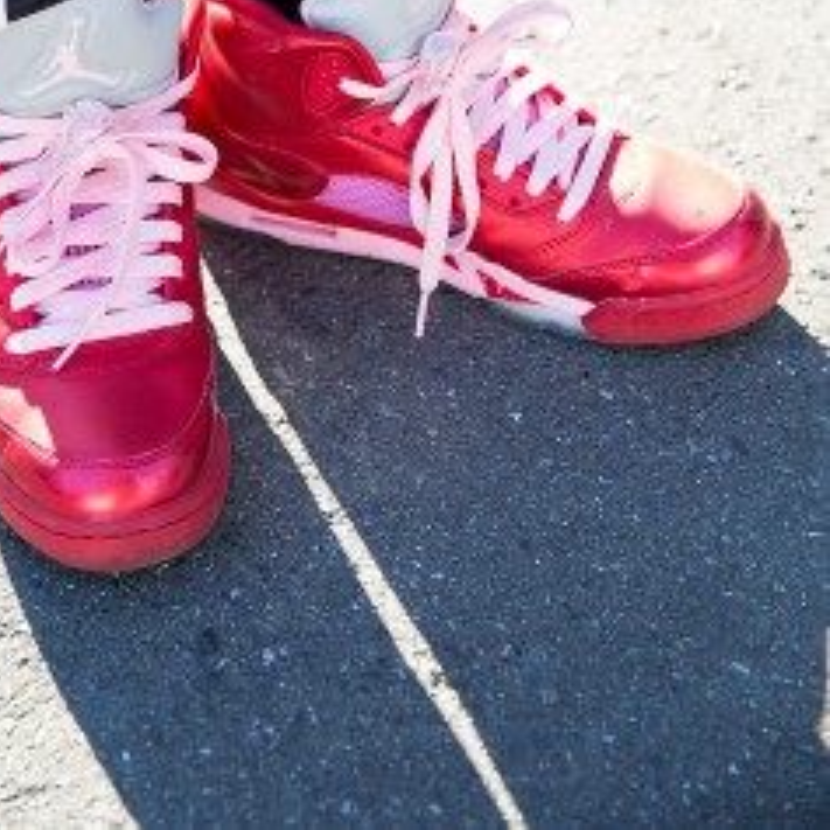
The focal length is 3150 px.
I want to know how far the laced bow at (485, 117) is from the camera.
1.37 m
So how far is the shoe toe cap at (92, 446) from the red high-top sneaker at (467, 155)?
0.21 m
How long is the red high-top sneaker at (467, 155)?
0.27 m
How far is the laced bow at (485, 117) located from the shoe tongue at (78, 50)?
0.20 m
